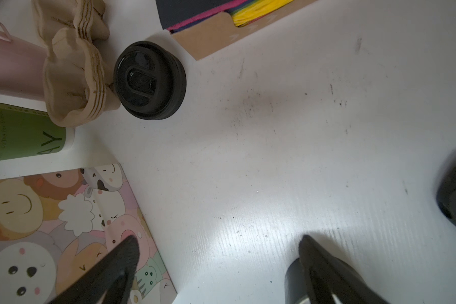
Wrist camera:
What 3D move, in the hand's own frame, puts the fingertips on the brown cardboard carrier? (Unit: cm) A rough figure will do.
Roughly 0 cm to the left, 11 cm up and 15 cm forward.

